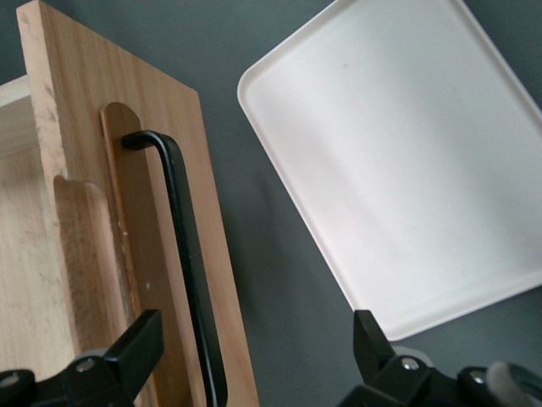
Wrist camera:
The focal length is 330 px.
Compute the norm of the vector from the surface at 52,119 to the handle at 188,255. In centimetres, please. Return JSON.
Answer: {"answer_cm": 9.0}
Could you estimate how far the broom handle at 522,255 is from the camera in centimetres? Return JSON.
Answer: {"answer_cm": null}
